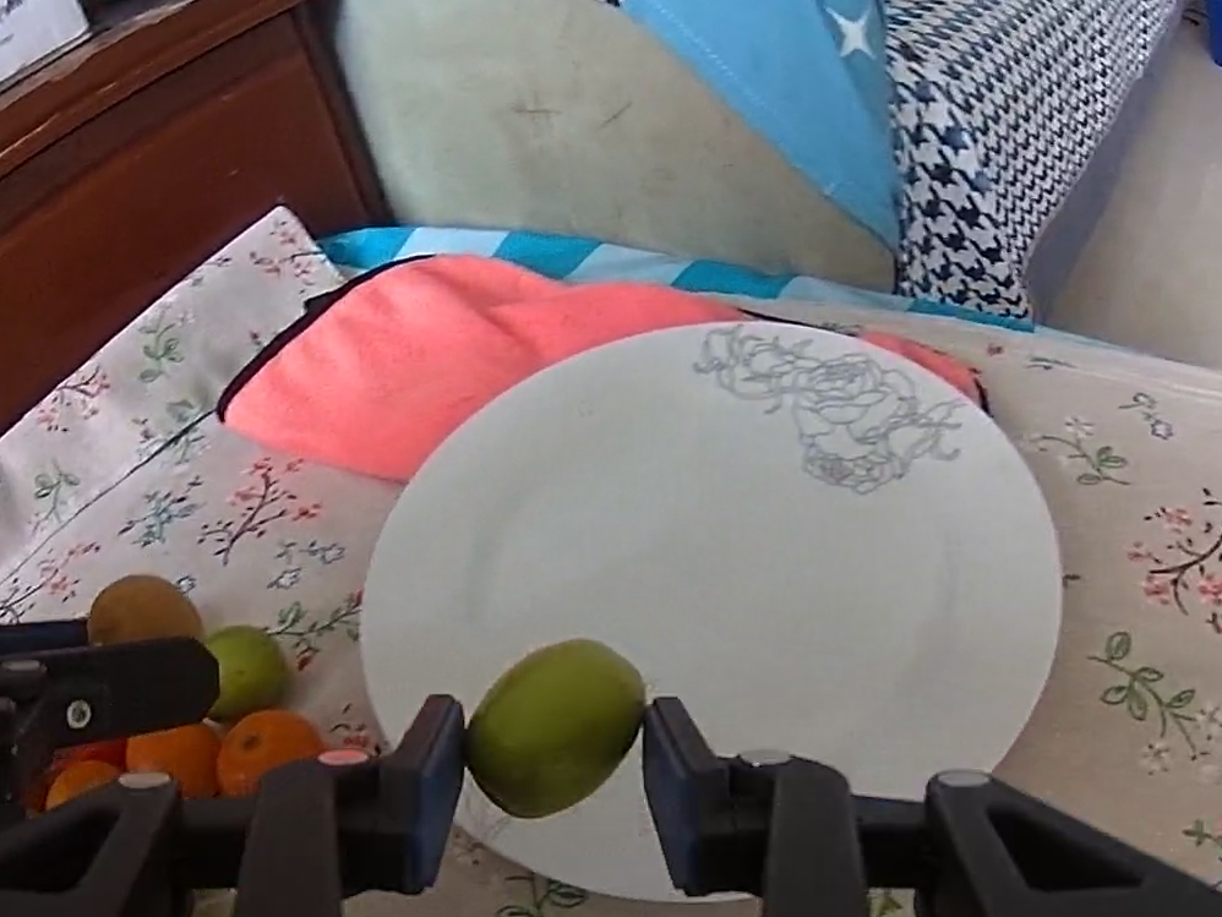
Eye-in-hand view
Q1. what's the real distance the white plate at pixel (781, 517) to the green fruit at pixel (557, 721)
A1. 159 mm

Q2. How far should the jaws open to grab the green fruit at pixel (557, 721)?
A2. 31 mm

Q3. Compare the pink cloth at pixel (414, 345) with the green fruit at pixel (557, 721): which one is closer to the camera?
A3. The green fruit

